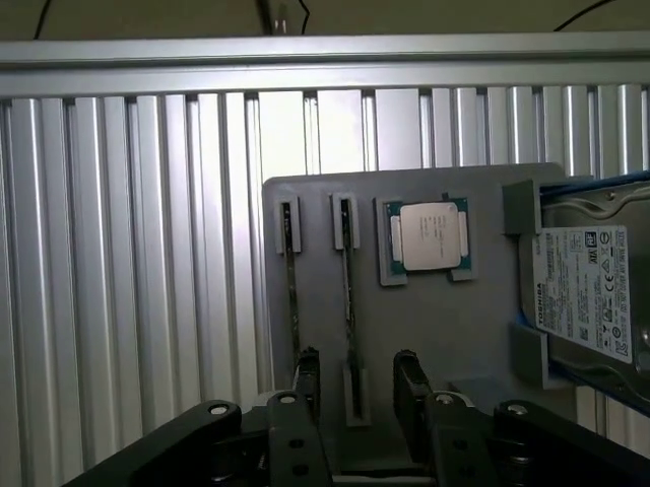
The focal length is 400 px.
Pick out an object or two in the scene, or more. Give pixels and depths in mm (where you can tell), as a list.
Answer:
- ram (349, 293): 252 mm
- grey tray (387, 355)

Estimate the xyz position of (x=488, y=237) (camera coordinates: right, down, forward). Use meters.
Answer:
(0.110, -0.007, 0.269)

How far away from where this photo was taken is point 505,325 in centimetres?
27.0

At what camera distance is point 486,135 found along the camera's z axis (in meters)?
0.278

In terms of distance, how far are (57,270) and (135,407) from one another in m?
0.105

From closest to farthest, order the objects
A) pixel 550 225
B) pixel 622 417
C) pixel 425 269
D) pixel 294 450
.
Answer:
pixel 294 450
pixel 550 225
pixel 425 269
pixel 622 417

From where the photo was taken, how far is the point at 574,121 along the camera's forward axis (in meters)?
0.280

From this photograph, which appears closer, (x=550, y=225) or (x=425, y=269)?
(x=550, y=225)

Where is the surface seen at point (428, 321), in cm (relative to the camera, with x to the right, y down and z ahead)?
(7.0, 4.9, 26.7)

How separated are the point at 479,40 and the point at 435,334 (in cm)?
20.4

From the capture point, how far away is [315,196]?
0.865ft

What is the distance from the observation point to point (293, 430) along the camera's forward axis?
8.9 cm

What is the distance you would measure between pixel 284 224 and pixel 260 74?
10.8 centimetres

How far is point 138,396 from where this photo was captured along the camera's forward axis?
0.266 meters

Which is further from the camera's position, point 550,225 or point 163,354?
point 163,354

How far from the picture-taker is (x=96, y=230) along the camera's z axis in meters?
0.264

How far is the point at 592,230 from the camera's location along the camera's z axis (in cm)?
19.3

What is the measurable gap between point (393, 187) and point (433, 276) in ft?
0.214
